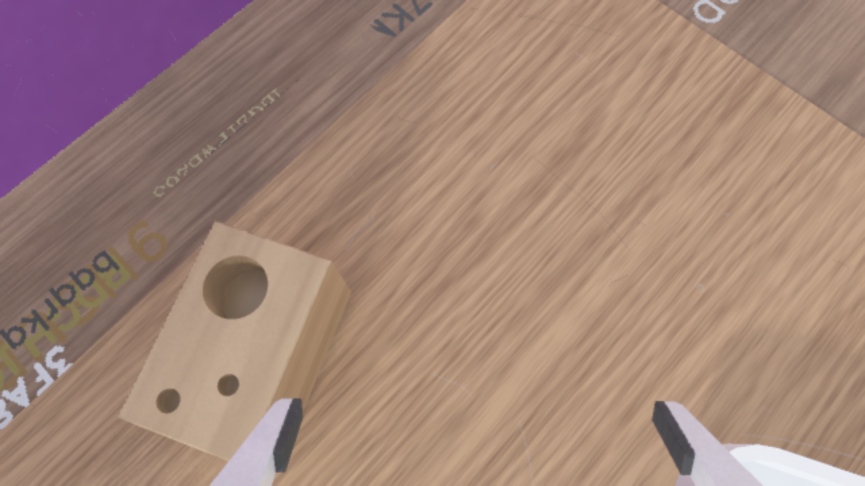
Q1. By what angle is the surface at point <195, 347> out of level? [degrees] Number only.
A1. 0

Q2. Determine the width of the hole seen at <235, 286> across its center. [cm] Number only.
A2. 2

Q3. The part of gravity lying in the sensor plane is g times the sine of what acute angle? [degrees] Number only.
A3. 18

